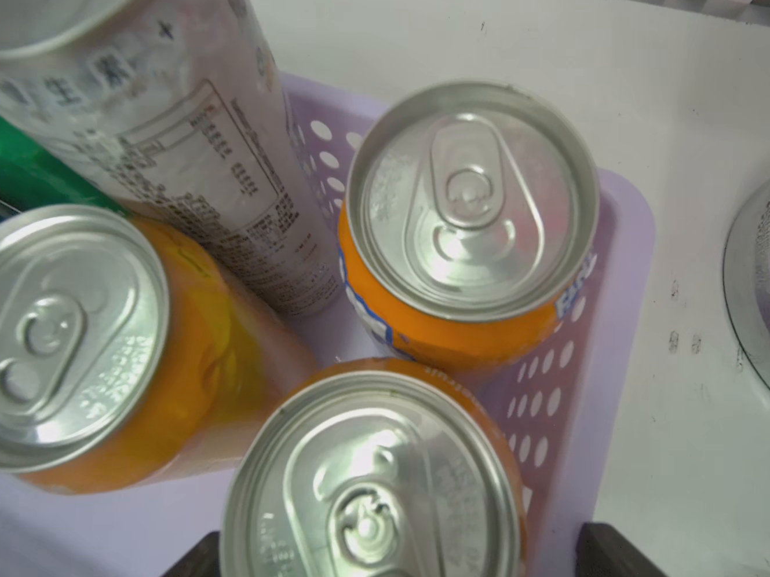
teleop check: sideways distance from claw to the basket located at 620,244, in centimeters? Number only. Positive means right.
7.1

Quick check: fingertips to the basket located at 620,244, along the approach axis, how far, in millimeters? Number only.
60

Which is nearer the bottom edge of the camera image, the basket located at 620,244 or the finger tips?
the finger tips

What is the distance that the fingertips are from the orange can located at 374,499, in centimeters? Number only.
3.1

